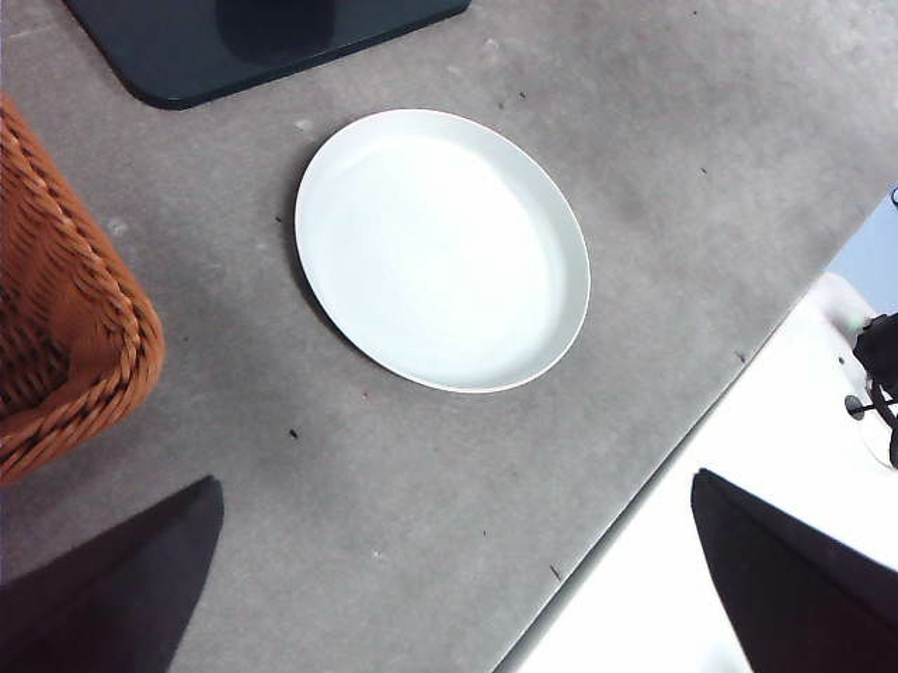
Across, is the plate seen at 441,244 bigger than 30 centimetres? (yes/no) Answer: no
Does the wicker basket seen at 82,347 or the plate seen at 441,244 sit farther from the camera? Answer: the plate
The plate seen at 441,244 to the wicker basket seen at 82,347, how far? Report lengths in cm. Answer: 20.2 centimetres
